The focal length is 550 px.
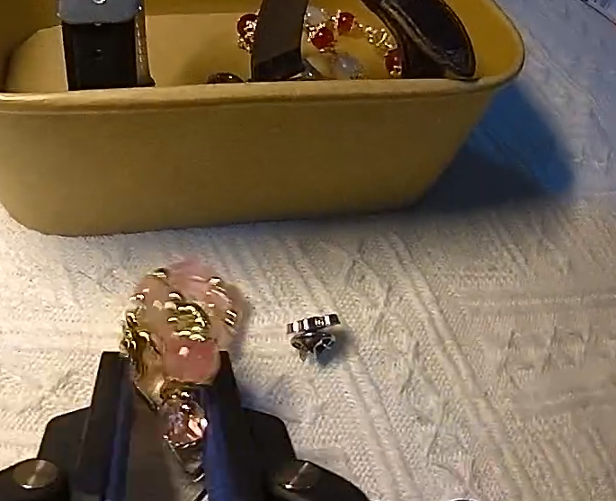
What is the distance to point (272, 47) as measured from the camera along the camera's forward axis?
16.5 centimetres

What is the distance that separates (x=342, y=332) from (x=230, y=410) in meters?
0.051

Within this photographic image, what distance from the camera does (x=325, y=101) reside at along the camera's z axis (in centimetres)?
11.3

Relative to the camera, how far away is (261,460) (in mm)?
87

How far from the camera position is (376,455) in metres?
0.127

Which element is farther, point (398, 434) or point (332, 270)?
point (332, 270)

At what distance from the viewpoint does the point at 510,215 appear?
0.596 ft

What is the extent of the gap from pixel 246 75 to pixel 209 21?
0.035 metres

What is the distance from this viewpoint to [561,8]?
0.963ft

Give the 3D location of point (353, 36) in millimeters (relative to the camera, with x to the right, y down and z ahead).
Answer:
(21, -83, 207)

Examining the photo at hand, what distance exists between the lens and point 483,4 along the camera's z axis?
157 millimetres

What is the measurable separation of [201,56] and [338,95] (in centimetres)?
9.8

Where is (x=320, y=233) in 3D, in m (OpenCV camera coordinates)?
(0.004, -0.005, 0.161)

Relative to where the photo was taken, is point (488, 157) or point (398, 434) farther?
point (488, 157)

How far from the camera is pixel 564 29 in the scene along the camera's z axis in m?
0.277

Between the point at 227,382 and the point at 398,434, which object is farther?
the point at 398,434

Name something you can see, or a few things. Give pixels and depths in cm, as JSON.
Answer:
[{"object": "tan bowl", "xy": [80, 166], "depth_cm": 11.6}, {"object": "small silver earring", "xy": [311, 333], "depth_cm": 13.8}]

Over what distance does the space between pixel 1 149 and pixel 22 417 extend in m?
0.063
